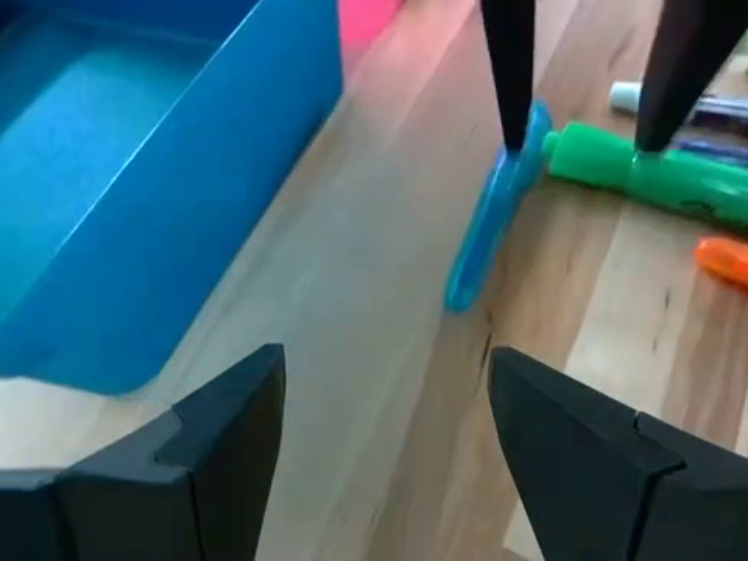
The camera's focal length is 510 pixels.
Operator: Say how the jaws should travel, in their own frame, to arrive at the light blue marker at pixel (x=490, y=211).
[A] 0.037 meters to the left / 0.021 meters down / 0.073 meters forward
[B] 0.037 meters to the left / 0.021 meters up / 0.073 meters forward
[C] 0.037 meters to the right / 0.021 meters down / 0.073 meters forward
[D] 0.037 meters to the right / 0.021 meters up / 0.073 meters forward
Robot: [D]
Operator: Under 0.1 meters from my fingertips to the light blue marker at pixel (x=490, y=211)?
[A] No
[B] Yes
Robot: [B]
